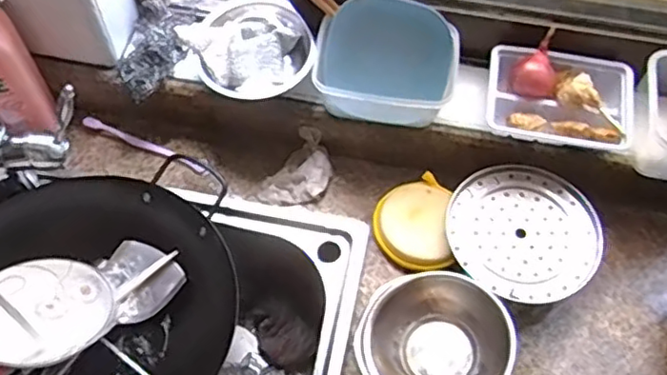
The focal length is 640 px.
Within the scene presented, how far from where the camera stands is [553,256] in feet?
2.323

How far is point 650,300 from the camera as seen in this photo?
725 mm

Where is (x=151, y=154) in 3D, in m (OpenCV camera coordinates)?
(-0.234, -0.042, 0.820)

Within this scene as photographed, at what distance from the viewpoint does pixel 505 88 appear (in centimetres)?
74.7

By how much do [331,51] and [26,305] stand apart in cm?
44.9

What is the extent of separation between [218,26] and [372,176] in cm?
26.4

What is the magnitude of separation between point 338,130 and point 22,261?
404mm

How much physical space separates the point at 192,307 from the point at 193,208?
12.0 cm

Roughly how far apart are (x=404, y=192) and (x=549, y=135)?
0.179m

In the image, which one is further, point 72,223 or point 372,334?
point 72,223

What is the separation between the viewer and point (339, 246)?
0.760m

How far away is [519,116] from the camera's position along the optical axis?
0.735m

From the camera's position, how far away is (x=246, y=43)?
0.779 meters

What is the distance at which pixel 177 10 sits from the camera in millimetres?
814

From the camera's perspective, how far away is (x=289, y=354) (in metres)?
0.818

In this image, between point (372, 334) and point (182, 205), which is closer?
point (372, 334)

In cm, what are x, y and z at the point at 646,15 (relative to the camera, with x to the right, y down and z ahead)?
(36.1, -19.8, 73.4)

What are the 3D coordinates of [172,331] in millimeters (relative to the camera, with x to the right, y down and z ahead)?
(-191, 171, 755)

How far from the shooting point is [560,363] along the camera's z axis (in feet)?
2.256

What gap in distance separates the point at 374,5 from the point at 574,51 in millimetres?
250
